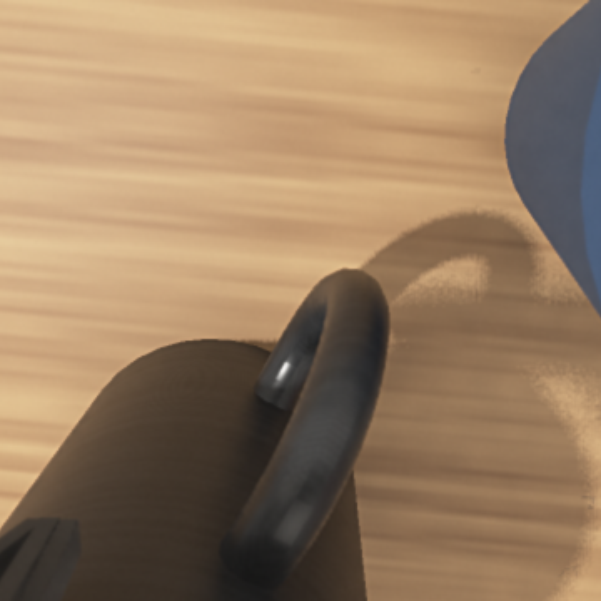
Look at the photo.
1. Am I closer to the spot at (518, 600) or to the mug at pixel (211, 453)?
The mug at pixel (211, 453).
